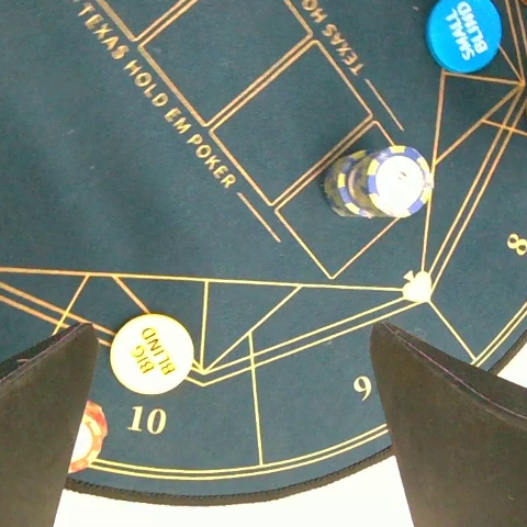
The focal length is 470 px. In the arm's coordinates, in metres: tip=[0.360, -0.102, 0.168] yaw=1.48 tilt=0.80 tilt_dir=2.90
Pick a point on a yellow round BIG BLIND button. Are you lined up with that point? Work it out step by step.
Yellow round BIG BLIND button: at (152, 345)
Spot straight below the gripper: (201, 277)
Error right in the image ≈ -0.031 m
Error up in the image ≈ -0.041 m
Image right, in the arm's axes = (cos(yaw), sin(yaw)) = (cos(1.48), sin(1.48)) = (0.091, 0.996)
Image up, in the arm's axes = (-sin(yaw), cos(yaw)) = (-0.996, 0.091)
Move = error right × image right + error up × image up = -0.031 × (0.091, 0.996) + (-0.041) × (-0.996, 0.091) = (0.038, -0.035) m
Goal = tip + move = (0.360, -0.102) + (0.038, -0.035) = (0.398, -0.137) m
Length of the move = √(0.038² + (-0.035)²) = 0.052 m
Lined up (within 0.02 m)? 0.052 ≥ 0.02, so no
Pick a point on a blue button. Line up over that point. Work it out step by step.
Blue button: at (474, 41)
Spot straight below the gripper: (201, 277)
Error right in the image ≈ 0.176 m
Error up in the image ≈ 0.153 m
Image right, in the arm's axes = (cos(yaw), sin(yaw)) = (cos(1.48), sin(1.48)) = (0.091, 0.996)
Image up, in the arm's axes = (-sin(yaw), cos(yaw)) = (-0.996, 0.091)
Move = error right × image right + error up × image up = 0.176 × (0.091, 0.996) + 0.153 × (-0.996, 0.091) = (-0.136, 0.189) m
Goal = tip + move = (0.360, -0.102) + (-0.136, 0.189) = (0.224, 0.087) m
Length of the move = √((-0.136)² + 0.189²) = 0.233 m
Lined up before the move (within 0.02 m)? 0.233 ≥ 0.02, so no
